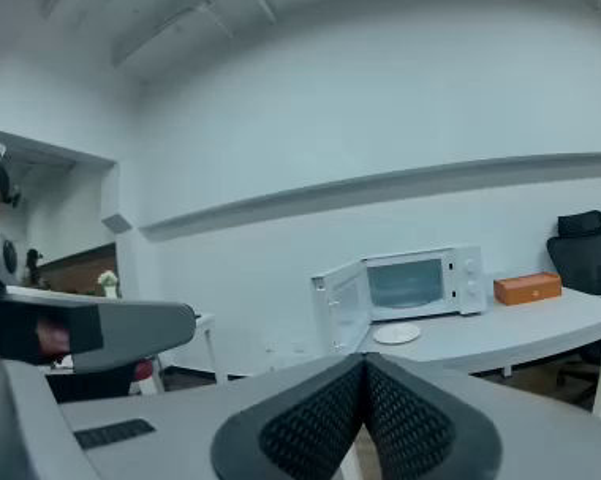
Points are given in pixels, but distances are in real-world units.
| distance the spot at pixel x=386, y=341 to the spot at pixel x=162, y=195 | 224.8 cm |
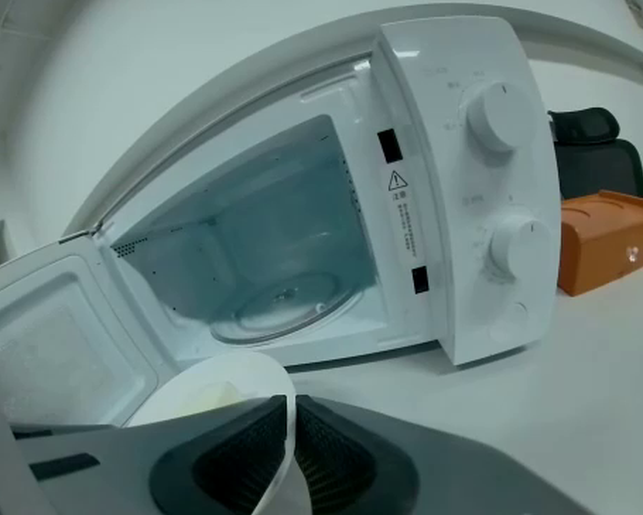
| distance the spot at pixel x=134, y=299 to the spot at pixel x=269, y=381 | 22.1 cm |
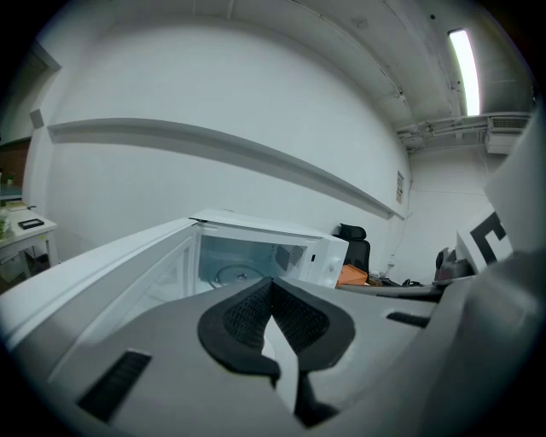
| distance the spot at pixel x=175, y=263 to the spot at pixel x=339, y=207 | 152.1 cm |
